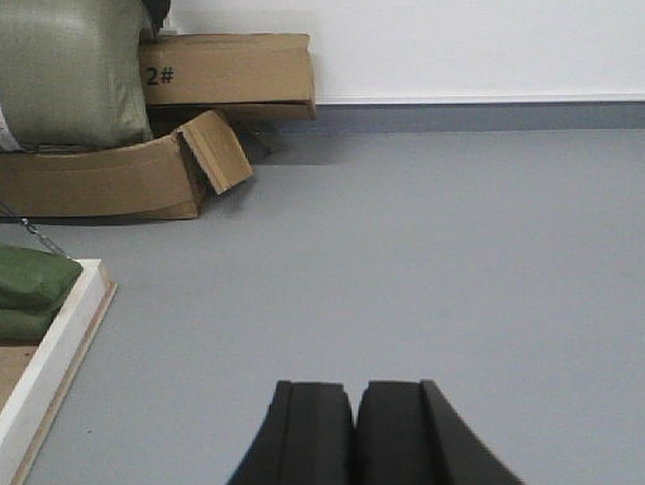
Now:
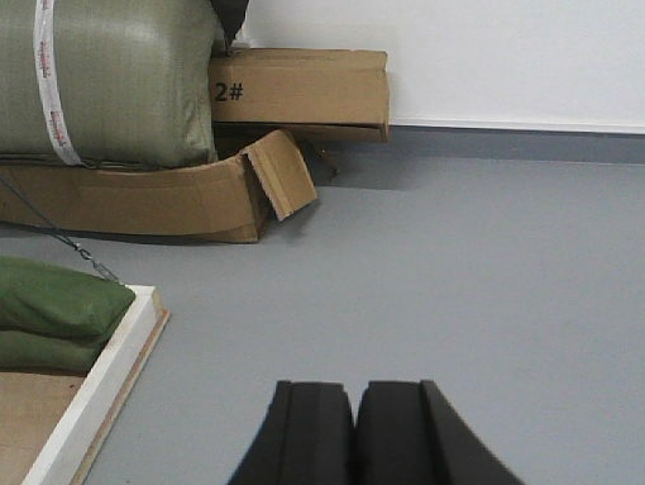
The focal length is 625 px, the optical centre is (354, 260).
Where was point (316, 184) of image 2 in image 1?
[252, 162]
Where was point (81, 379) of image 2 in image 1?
[35, 347]
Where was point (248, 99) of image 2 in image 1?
[179, 82]
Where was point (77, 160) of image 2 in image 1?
[16, 145]
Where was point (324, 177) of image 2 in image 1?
[259, 157]
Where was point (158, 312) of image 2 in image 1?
[106, 283]
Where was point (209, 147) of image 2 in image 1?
[144, 126]
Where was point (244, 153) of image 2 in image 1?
[179, 132]
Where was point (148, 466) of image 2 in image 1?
[107, 417]
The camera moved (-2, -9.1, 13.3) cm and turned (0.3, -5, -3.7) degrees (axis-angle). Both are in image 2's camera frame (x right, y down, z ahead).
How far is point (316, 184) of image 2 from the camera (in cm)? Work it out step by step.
Match in image 1: (252, 162)
Lens distortion: small
Without the rotation = (252, 162) rotated by (-0.3, 5, 3.7) degrees = (314, 162)
Parallax in y = 162 - 184 = -22 px
Pixels from centre = 162 - 260 = -98 px
Depth = (focal length * move down - pixels from centre * move ahead) / parallax = (625 * (-9.1) - (-98) * 13.3) / (-22) = (-5687.5 - (-1303.4)) / (-22) = -4384.1 / (-22) = 199.3 cm
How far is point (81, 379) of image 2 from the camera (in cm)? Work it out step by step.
Match in image 1: (35, 347)
Lens distortion: small
Without the rotation = (35, 347) rotated by (-0.3, 5, 3.7) degrees = (96, 329)
Parallax in y = 329 - 379 = -50 px
Pixels from centre = 329 - 260 = 69 px
Depth = (focal length * move down - pixels from centre * move ahead) / parallax = (625 * (-9.1) - 69 * 13.3) / (-50) = (-5687.5 - 917.7) / (-50) = -6605.2 / (-50) = 132.1 cm
